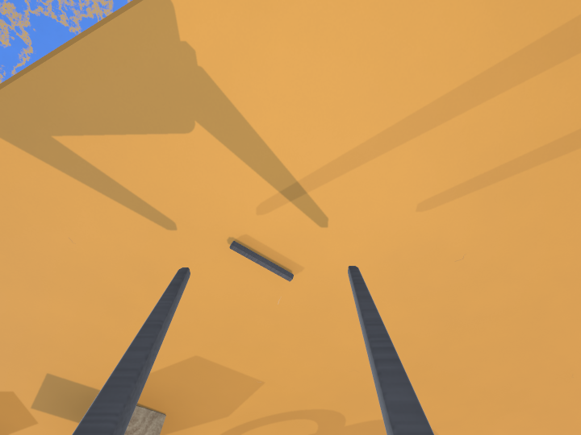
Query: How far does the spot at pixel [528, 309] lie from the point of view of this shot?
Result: The spot at pixel [528, 309] sits about 16 centimeters away.
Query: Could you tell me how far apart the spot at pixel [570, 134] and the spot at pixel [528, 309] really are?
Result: It comes to 10 centimeters.
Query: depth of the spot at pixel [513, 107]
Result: The camera is 11 centimeters from the spot at pixel [513, 107].
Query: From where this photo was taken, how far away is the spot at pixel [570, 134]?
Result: 12 centimeters.
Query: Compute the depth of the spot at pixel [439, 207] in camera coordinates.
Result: The spot at pixel [439, 207] sits about 13 centimeters away.
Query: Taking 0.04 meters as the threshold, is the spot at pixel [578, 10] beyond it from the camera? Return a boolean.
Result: true
